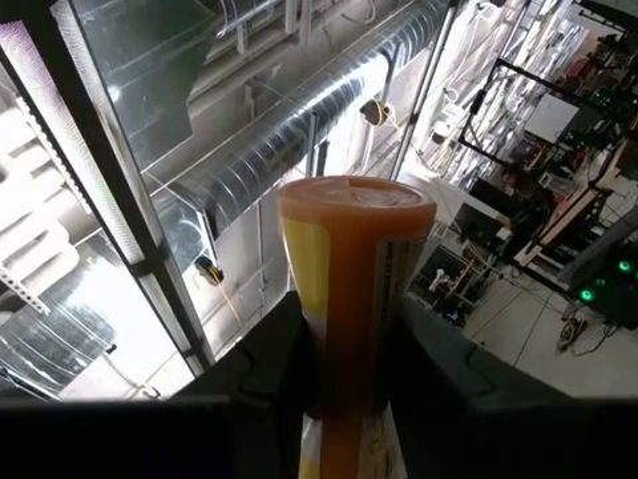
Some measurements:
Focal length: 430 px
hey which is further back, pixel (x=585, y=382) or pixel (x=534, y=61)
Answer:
pixel (x=534, y=61)
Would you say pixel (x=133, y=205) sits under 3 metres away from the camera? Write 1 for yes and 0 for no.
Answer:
1
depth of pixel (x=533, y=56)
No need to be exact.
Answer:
4.8 metres
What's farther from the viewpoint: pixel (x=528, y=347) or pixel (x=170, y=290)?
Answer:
pixel (x=528, y=347)
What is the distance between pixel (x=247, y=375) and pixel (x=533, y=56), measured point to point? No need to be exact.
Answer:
5.6 metres
